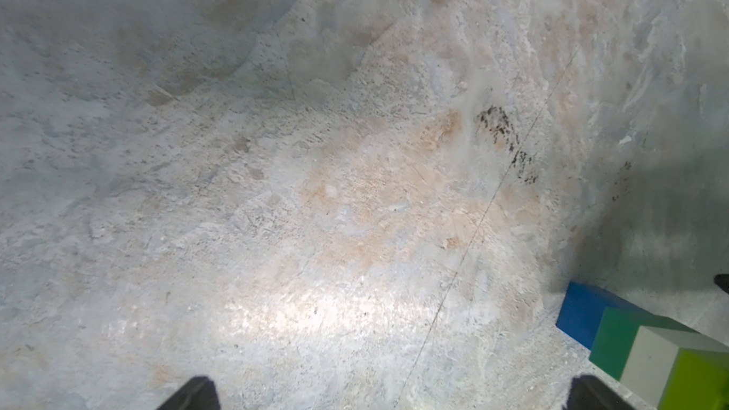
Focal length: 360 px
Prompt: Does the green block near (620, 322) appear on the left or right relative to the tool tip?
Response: The answer is right.

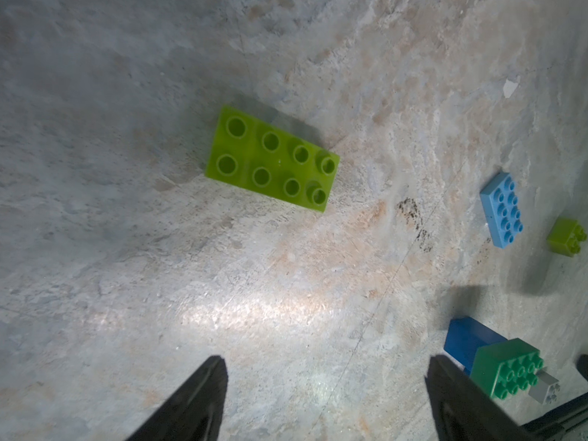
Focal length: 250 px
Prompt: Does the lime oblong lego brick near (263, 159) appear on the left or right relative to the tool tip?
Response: The answer is left.

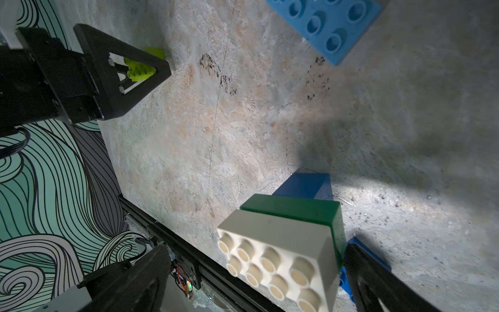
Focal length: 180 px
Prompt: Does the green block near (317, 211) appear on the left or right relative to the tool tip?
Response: The answer is right.

